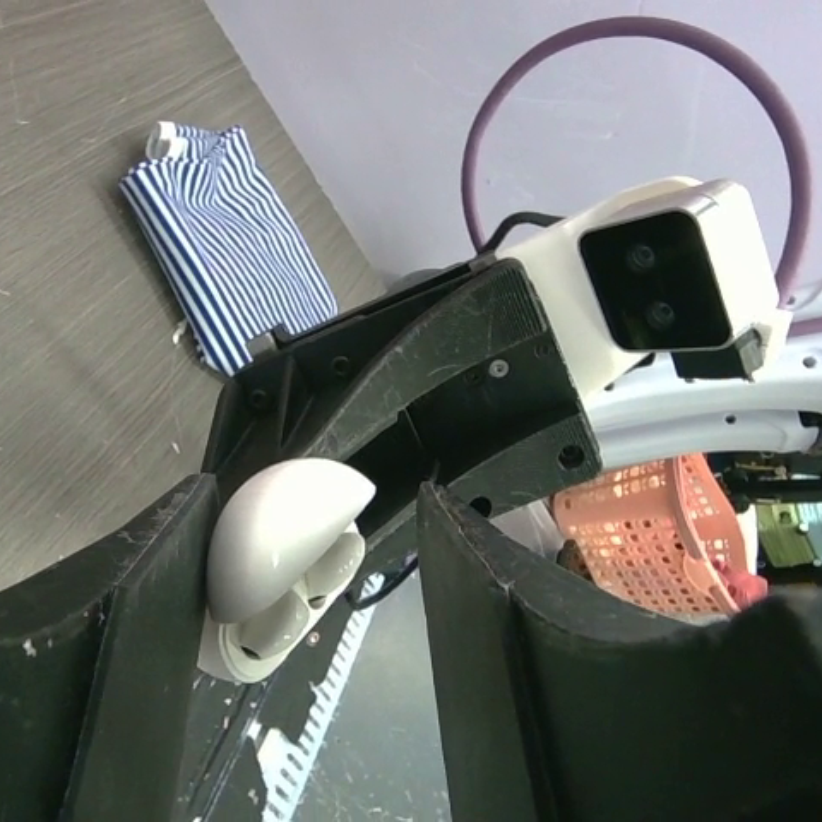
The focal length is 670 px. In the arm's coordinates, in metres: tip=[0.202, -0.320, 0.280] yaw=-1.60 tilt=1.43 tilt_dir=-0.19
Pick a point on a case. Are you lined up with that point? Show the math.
Case: at (281, 555)
Where the gripper would land if it went straight down: (313, 490)
Error right in the picture ≈ -0.015 m
Error up in the picture ≈ -0.019 m
Picture right, in the arm's axes = (cos(yaw), sin(yaw)) = (cos(-1.60), sin(-1.60)) = (-0.029, -1.000)
Picture up, in the arm's axes = (-sin(yaw), cos(yaw)) = (1.000, -0.029)
Move = error right · picture right + error up · picture up = -0.015 · (-0.029, -1.000) + (-0.019) · (1.000, -0.029) = (-0.019, 0.016) m
Goal = tip + move = (0.202, -0.320) + (-0.019, 0.016) = (0.183, -0.304) m
Length of the move = √((-0.019)² + 0.016²) = 0.025 m
Lined up (within 0.02 m)? 0.025 ≥ 0.02, so no
